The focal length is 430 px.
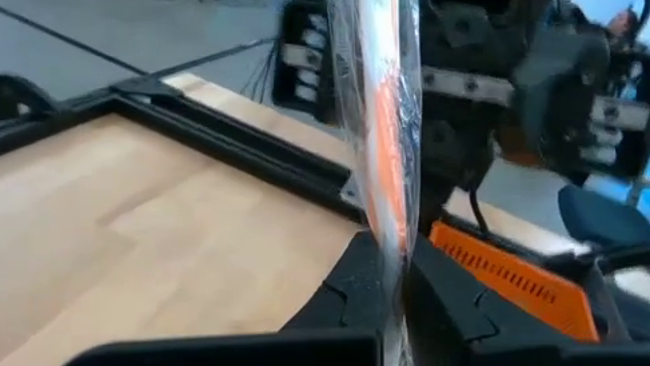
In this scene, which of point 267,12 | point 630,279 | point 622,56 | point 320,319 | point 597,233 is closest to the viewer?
point 320,319

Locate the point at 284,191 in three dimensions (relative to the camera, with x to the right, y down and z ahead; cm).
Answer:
(-4.2, 0.9, 47.4)

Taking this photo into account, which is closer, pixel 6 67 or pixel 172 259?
pixel 172 259

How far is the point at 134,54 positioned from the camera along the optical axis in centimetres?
275.6

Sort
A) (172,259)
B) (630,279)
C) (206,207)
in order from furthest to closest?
1. (630,279)
2. (206,207)
3. (172,259)

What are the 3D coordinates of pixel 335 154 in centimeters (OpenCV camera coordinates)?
(1.5, -3.8, 57.4)

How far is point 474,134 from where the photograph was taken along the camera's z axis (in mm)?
208

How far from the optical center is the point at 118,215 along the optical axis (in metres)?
0.370

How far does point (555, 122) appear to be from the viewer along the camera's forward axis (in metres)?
0.178

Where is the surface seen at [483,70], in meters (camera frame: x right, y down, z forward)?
(0.074, -0.052, 0.195)

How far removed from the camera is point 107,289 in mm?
311

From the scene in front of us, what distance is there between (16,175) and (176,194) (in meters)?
0.126

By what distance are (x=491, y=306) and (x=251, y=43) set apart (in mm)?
3887

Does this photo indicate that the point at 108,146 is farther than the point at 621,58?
Yes

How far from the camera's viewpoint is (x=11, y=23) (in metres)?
2.589

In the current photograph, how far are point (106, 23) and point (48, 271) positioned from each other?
3250 millimetres

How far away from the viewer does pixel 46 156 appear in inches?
15.86

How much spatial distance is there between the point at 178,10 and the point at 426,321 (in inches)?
168.10

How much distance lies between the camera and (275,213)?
43.8cm

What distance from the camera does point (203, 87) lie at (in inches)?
24.37

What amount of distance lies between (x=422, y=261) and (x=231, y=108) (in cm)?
53.3

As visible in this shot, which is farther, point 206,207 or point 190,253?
point 206,207

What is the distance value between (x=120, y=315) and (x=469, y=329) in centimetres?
29.0
